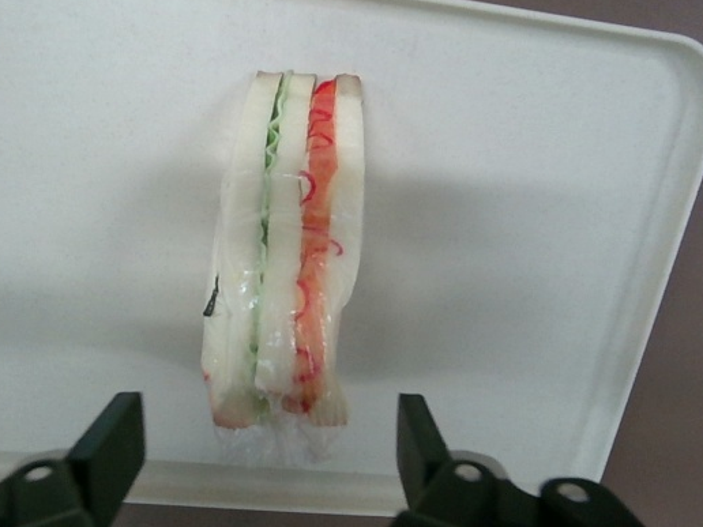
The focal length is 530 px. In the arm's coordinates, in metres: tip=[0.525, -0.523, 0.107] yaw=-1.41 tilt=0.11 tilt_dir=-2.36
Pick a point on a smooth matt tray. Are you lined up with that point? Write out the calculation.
Smooth matt tray: pixel (37, 177)
Going straight down, the gripper lands at: (273, 384)
Error right in the picture ≈ -0.104 m
Error up in the picture ≈ 0.060 m
Picture right, in the arm's axes = (cos(yaw), sin(yaw)) = (cos(-1.41), sin(-1.41)) = (0.160, -0.987)
Picture up, in the arm's axes = (-sin(yaw), cos(yaw)) = (0.987, 0.160)
Move = error right × picture right + error up × picture up = -0.104 × (0.160, -0.987) + 0.060 × (0.987, 0.160) = (0.043, 0.112) m
Goal = tip + move = (0.525, -0.523) + (0.043, 0.112) = (0.568, -0.411) m
Distance to move = √(0.043² + 0.112²) = 0.120 m
Lined up (within 0.02 m)? 0.120 ≥ 0.02, so no
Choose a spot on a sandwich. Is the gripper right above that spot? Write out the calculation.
Sandwich: pixel (277, 255)
Going straight down, the gripper lands at: (273, 384)
Error right in the picture ≈ 0.002 m
Error up in the picture ≈ 0.040 m
Picture right, in the arm's axes = (cos(yaw), sin(yaw)) = (cos(-1.41), sin(-1.41)) = (0.160, -0.987)
Picture up, in the arm's axes = (-sin(yaw), cos(yaw)) = (0.987, 0.160)
Move = error right × picture right + error up × picture up = 0.002 × (0.160, -0.987) + 0.040 × (0.987, 0.160) = (0.040, 0.004) m
Goal = tip + move = (0.525, -0.523) + (0.040, 0.004) = (0.565, -0.519) m
Distance to move = √(0.040² + 0.004²) = 0.040 m
Lined up (within 0.02 m)? 0.040 ≥ 0.02, so no
